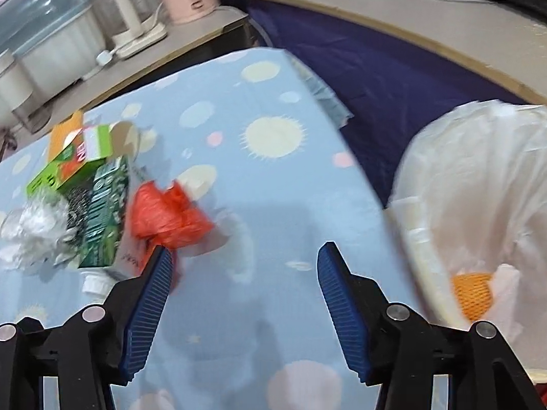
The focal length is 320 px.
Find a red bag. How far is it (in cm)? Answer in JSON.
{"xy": [166, 215], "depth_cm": 24.6}
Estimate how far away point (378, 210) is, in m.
0.242
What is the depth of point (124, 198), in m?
0.264
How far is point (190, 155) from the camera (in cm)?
34.1
